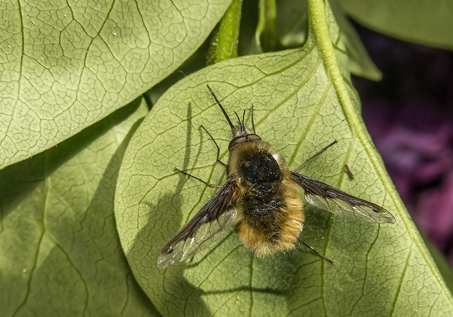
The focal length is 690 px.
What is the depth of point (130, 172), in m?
0.06
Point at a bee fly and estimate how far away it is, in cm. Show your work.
Position in the image: (261, 201)
Opposite edges: (159, 252), (389, 212)
Size in pixels = √((389 - 159)² + (252 - 212)²) = 233 px
True size ≈ 2.0 cm
Distance = focal length · true size / size in pixels = 690 · 2.0 / 233 = 5.9 cm
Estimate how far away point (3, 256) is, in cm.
6.2
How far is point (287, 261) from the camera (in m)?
0.06
